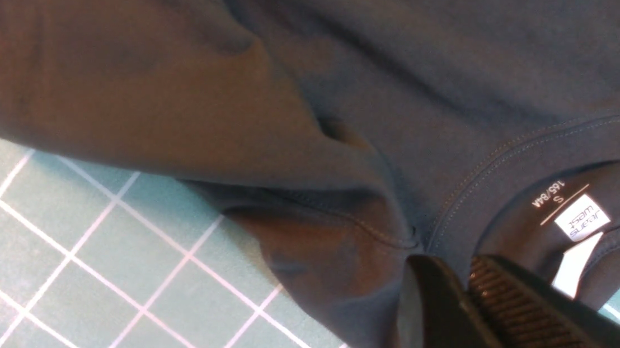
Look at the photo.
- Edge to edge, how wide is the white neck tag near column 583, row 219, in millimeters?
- Somewhere near 21mm.
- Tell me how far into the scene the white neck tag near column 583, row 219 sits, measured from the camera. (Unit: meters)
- I'd say 0.256m.
